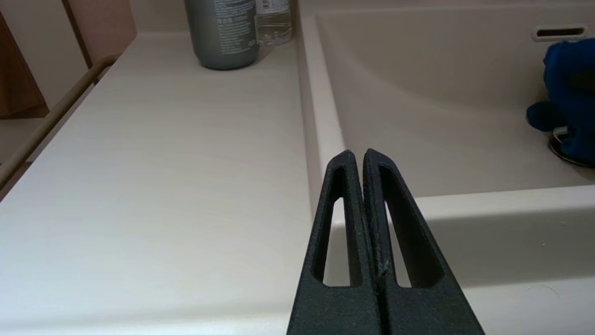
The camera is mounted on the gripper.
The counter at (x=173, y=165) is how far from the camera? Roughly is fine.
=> 33 cm
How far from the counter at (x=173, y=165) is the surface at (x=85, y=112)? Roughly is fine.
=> 14 cm
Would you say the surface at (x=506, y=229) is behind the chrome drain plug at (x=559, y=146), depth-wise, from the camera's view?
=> No
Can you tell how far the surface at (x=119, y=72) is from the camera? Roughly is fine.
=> 47 cm
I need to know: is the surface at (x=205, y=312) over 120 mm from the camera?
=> Yes
